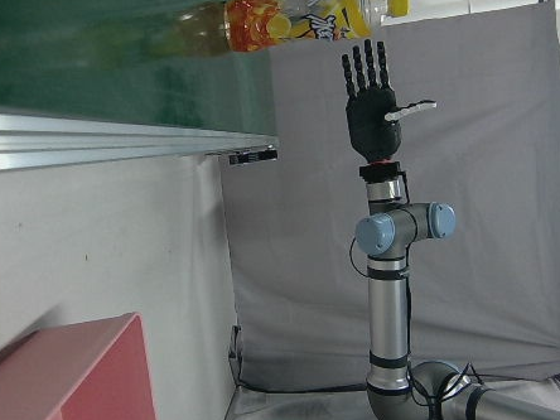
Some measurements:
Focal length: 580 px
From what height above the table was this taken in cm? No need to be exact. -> The camera is at 10 centimeters.
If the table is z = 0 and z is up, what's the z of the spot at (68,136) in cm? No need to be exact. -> Its height is 0 centimeters.
